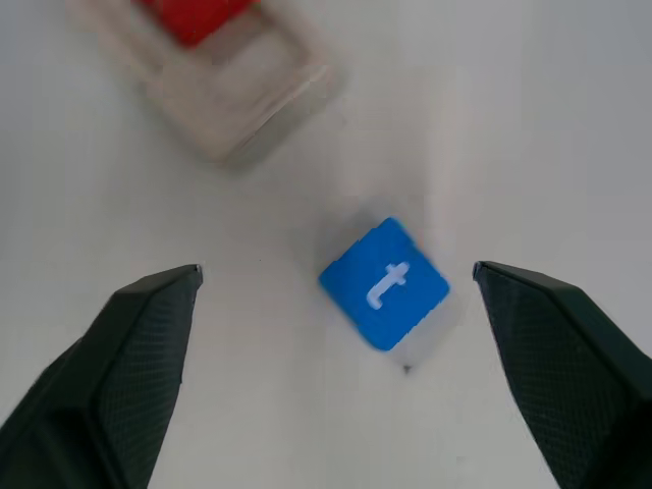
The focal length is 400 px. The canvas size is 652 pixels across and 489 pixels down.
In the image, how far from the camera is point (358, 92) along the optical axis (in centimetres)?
15.7

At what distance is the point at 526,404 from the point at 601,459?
0.020 meters

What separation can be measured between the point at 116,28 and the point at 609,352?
17.7 centimetres

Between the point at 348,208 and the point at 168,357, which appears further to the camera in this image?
the point at 348,208

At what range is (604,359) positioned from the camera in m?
0.060

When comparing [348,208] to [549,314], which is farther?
[348,208]

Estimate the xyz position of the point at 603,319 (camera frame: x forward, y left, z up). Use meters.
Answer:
(0.068, -0.049, -0.013)

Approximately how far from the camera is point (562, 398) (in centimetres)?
6.9

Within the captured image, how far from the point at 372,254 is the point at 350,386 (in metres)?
0.046

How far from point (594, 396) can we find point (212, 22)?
16.1 centimetres

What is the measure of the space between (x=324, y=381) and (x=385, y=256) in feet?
0.157

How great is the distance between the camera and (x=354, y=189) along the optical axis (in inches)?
5.94

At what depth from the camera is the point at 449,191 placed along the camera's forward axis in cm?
15.2

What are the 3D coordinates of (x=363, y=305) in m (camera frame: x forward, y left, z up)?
(0.134, -0.014, -0.020)

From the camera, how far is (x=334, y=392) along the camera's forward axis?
13.8 cm

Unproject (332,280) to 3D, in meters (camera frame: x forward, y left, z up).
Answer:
(0.136, -0.004, -0.012)

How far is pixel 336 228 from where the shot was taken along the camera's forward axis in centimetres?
14.8

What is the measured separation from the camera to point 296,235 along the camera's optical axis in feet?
0.483

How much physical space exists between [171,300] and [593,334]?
0.251ft

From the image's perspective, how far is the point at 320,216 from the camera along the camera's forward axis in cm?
14.9

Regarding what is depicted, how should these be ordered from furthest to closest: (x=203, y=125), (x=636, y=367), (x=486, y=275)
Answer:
(x=203, y=125) → (x=486, y=275) → (x=636, y=367)

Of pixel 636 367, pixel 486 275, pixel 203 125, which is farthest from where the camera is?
pixel 203 125

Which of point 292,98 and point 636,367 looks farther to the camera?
point 292,98
